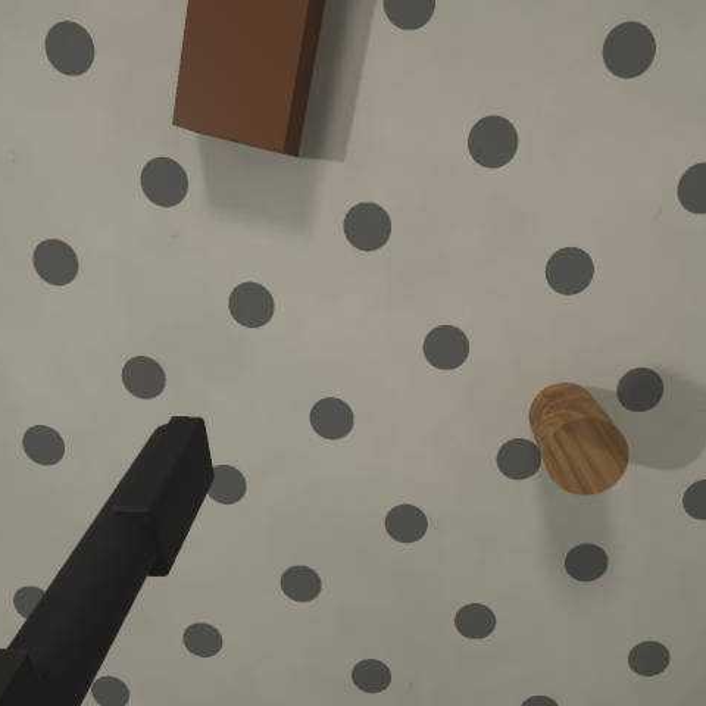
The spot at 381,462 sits 12.8 cm from the gripper's fingertips.
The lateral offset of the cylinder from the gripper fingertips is 3.8 cm to the right.
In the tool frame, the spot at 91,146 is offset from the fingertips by 12.7 cm to the left, 2.9 cm up and 13.2 cm forward.
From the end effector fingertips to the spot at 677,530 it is 16.1 cm.
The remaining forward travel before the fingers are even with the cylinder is 6.3 cm.
